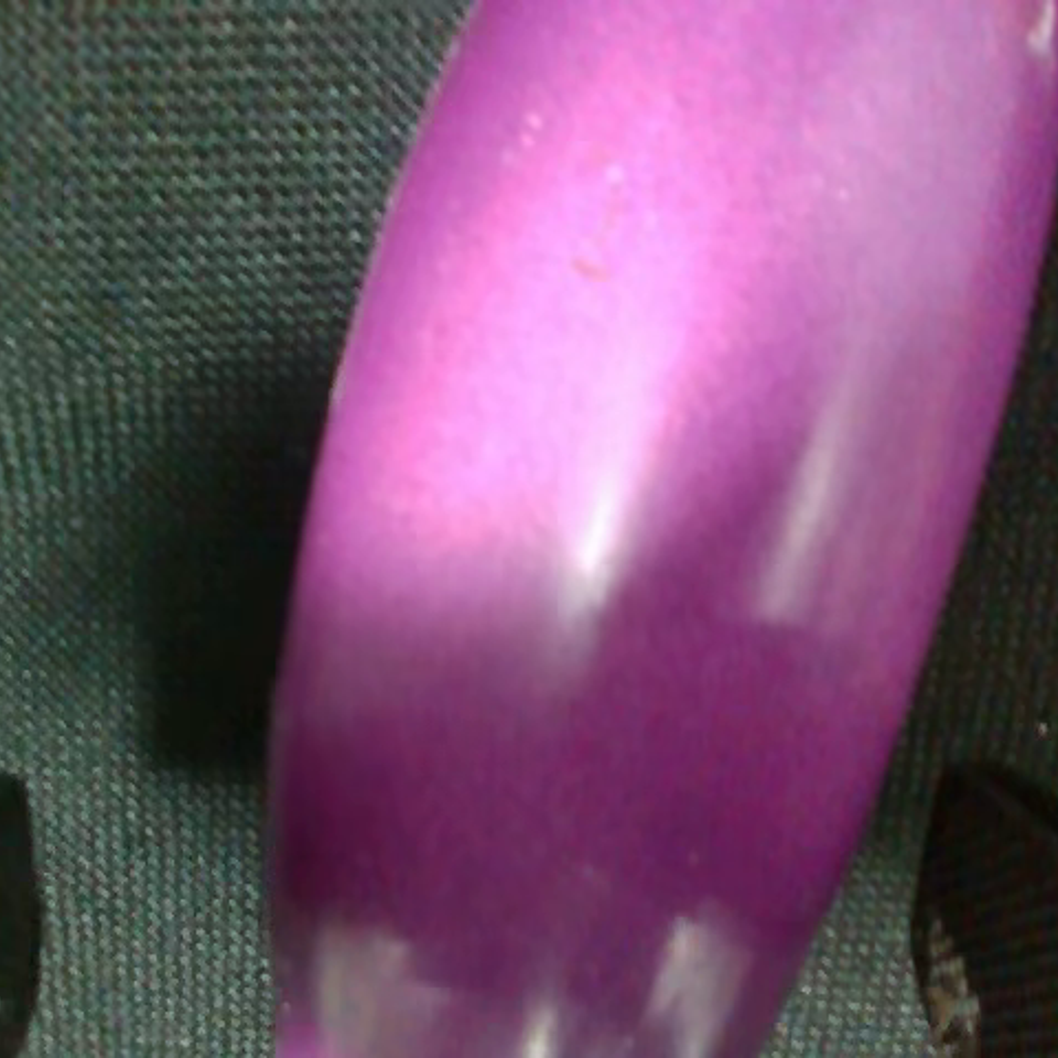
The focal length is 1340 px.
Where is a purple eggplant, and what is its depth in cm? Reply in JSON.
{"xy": [693, 320], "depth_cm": 8.3}
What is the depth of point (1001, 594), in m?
0.133
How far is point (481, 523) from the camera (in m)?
0.090
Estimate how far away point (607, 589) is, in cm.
8.8
